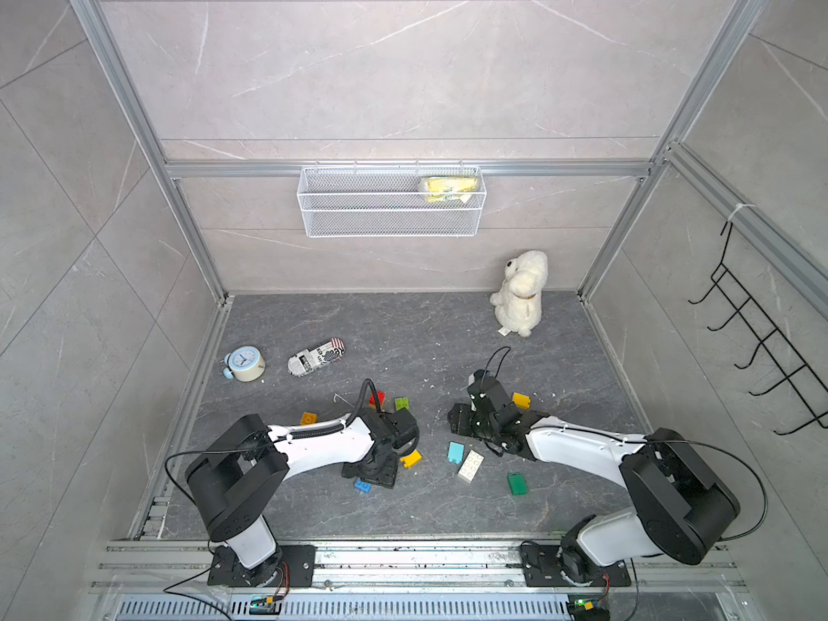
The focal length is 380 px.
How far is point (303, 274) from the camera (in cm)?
121.5
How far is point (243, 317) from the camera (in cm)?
116.9
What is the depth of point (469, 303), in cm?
120.8
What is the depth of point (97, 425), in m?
0.76
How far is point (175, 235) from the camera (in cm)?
105.1
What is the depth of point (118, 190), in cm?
81.0
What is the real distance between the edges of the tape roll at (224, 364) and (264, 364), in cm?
10.3
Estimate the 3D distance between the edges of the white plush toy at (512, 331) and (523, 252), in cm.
22.6
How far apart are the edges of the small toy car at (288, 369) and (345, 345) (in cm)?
16.5
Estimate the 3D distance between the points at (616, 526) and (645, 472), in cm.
16.5
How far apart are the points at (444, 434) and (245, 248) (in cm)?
77.7
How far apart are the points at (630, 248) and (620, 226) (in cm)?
7.8
